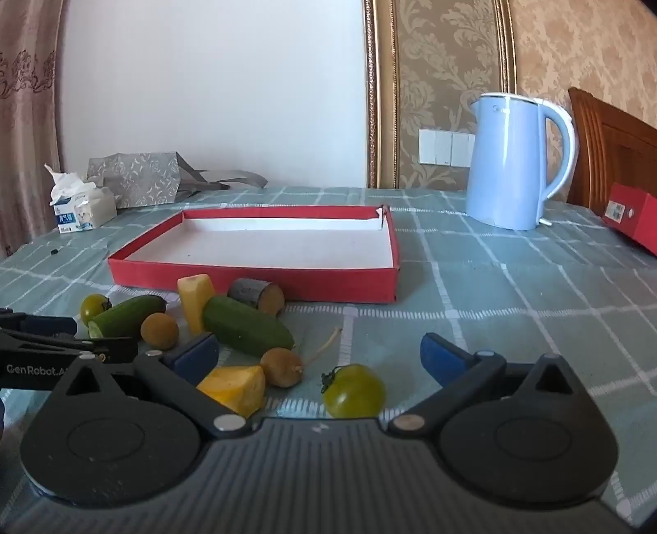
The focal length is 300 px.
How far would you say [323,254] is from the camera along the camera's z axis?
0.360 m

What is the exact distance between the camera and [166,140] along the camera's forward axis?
869 mm

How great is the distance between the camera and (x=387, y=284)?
25.5 centimetres

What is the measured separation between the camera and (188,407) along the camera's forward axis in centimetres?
6.0

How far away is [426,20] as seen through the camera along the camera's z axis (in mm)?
566

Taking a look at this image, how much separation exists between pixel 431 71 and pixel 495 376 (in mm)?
784

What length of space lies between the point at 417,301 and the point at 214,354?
20.5 cm

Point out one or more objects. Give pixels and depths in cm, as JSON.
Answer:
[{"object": "light blue kettle", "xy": [513, 160], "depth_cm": 41.7}, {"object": "shallow red box", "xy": [322, 286], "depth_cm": 26.2}]

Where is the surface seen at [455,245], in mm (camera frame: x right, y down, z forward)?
(186, -20, 390)

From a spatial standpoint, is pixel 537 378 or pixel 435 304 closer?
pixel 537 378

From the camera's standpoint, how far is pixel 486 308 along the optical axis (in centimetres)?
25.3

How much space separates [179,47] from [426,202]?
88.6 centimetres

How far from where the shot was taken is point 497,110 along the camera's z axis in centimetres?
40.5

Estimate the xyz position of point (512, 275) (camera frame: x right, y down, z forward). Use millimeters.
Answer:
(225, 18, 304)

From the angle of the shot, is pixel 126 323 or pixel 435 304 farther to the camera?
pixel 435 304

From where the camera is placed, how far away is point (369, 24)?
583mm

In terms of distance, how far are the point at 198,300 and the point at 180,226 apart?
279 millimetres

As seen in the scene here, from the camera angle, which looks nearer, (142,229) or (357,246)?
(357,246)
